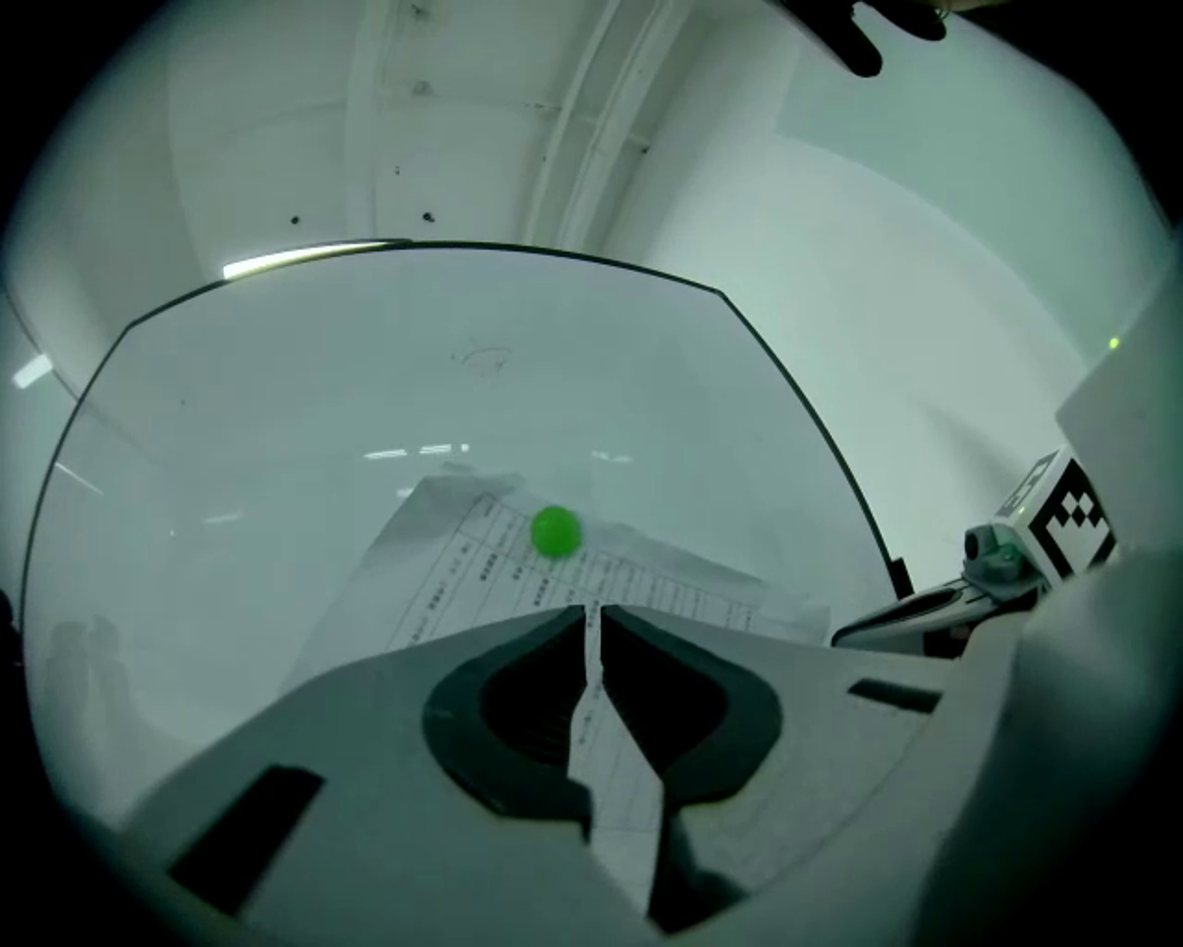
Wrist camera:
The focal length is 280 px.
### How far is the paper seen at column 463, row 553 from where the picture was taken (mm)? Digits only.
146

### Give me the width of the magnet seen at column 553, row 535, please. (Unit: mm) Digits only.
30

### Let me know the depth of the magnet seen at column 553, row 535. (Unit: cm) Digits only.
16.2

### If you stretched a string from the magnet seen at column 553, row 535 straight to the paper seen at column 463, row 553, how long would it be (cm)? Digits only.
5.3

